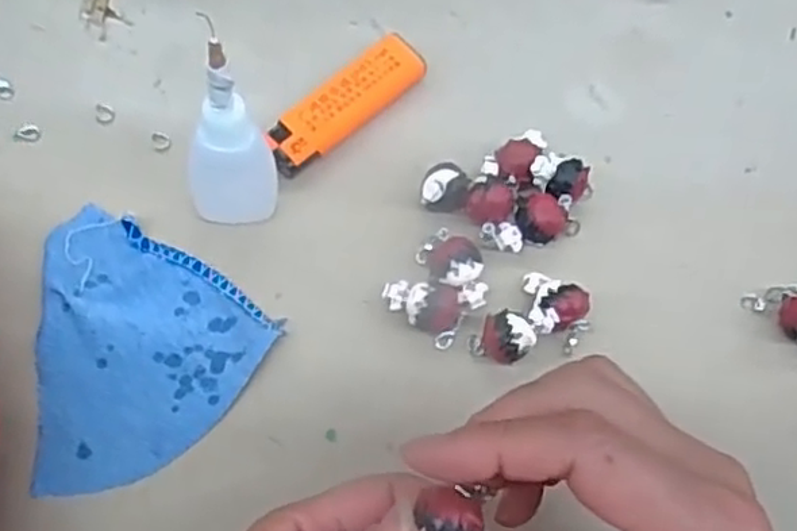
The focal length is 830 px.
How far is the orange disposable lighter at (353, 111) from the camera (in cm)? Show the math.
Endpoints: (274, 158), (415, 50)
Actual span ≈ 7.8 cm
Span in the image = √((415 − 274)² + (158 − 50)²) = 178 px
Distance from the camera = focal length × actual span ÷ span in the image = 830 × 7.8 ÷ 178 = 36.4 cm
